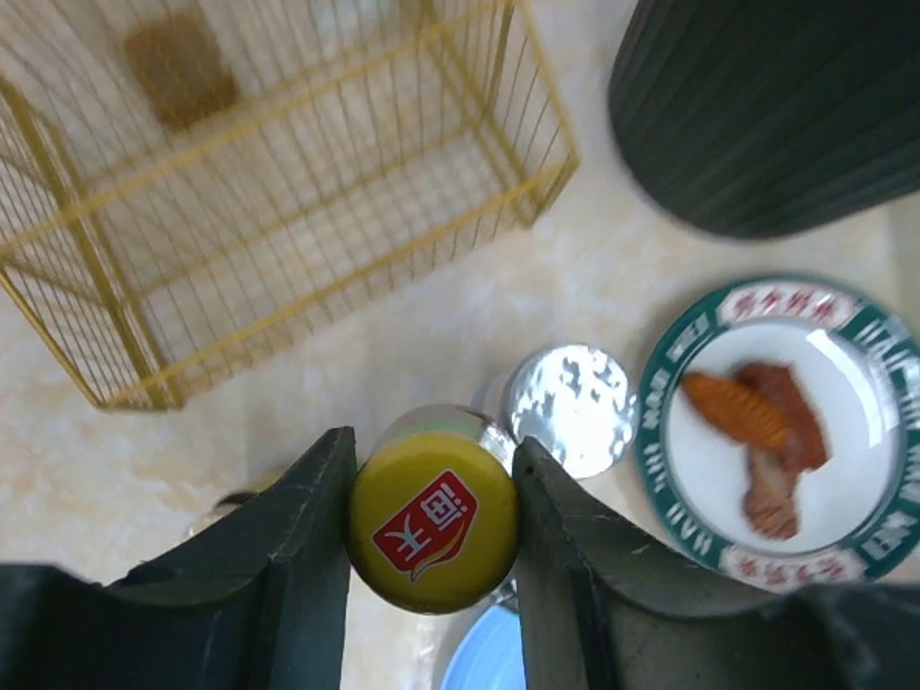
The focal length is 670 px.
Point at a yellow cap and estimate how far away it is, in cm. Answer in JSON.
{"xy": [432, 504], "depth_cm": 11.9}
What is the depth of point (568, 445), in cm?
28.0
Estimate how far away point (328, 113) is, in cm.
44.3
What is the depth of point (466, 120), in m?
0.44
